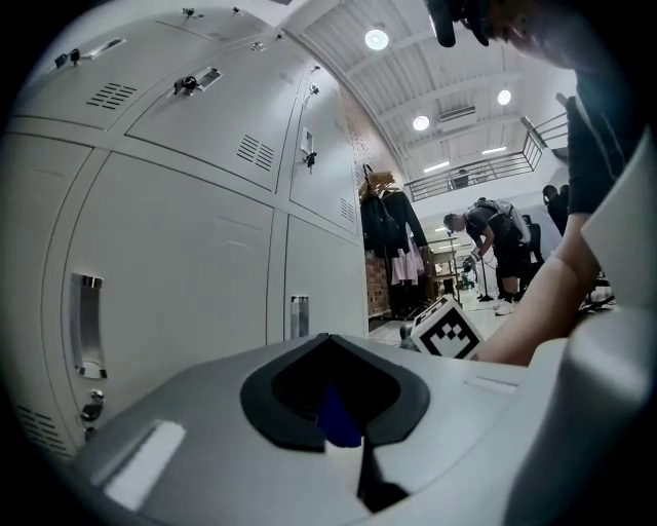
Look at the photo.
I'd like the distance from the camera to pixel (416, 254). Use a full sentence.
The image puts pixel (416, 254) at a depth of 1582 mm.
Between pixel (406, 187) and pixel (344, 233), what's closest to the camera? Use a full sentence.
Weighing pixel (406, 187) against pixel (344, 233) for camera distance, the nearer is pixel (344, 233).
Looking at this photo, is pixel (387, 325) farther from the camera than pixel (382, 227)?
Yes
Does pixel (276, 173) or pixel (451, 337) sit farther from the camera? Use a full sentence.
As for pixel (276, 173) and pixel (451, 337), the farther away is pixel (276, 173).
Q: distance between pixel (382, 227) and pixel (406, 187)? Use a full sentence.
From pixel (382, 227) to pixel (406, 187) it is 3885 mm.
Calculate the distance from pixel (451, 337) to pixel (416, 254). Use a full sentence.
A straight line from pixel (451, 337) to pixel (416, 254) would be 1686 mm long.
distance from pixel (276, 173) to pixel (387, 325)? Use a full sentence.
The Euclidean distance from pixel (276, 173) to pixel (387, 325) measures 1307 mm.
